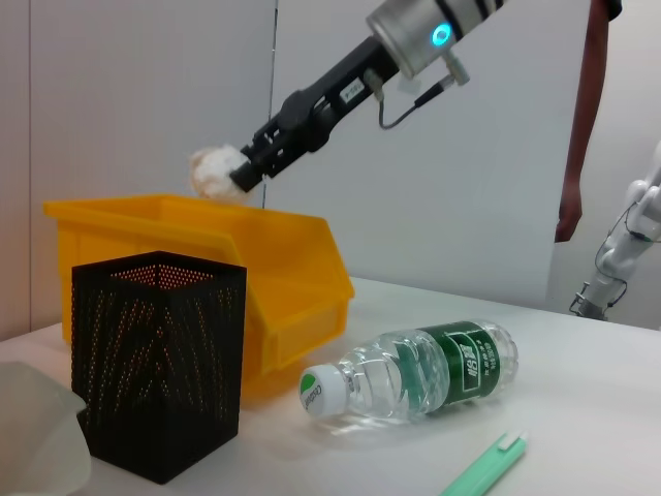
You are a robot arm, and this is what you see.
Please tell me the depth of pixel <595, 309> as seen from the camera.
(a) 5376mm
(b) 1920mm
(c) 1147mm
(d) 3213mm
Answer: b
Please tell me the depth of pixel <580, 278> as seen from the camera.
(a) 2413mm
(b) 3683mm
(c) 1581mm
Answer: a
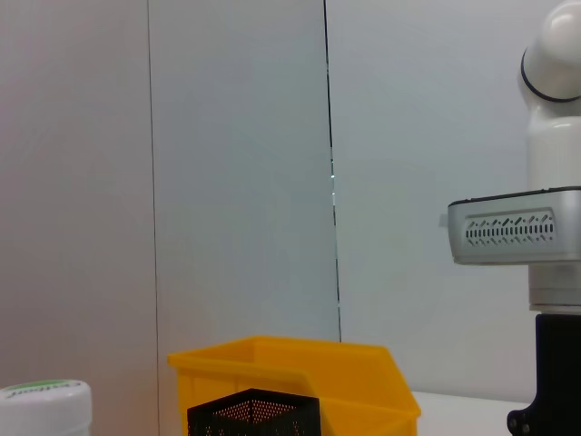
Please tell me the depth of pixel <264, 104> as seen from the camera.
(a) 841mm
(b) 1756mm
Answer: a
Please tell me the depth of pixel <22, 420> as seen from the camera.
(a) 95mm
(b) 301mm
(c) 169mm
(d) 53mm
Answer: c
